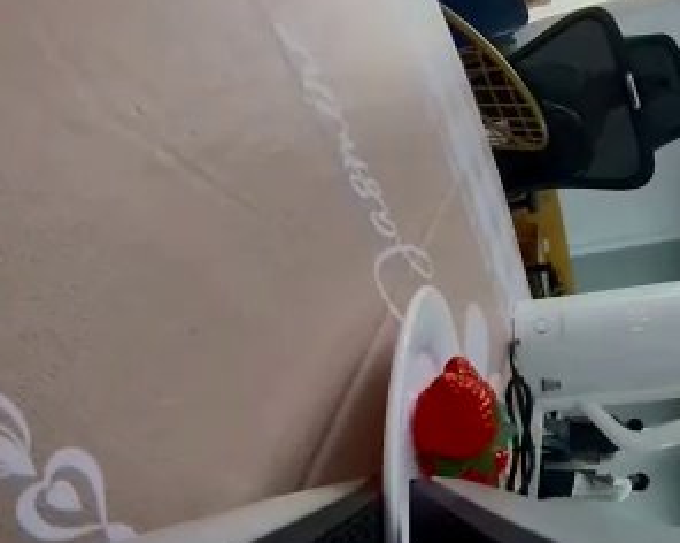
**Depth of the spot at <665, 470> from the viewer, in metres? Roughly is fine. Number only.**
3.10

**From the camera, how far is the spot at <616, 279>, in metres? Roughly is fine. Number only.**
3.19

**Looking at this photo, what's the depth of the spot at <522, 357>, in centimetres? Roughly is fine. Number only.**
36

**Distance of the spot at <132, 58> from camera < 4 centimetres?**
no

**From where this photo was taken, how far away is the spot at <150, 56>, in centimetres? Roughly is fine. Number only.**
9

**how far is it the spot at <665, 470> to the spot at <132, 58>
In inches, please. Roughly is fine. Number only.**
244

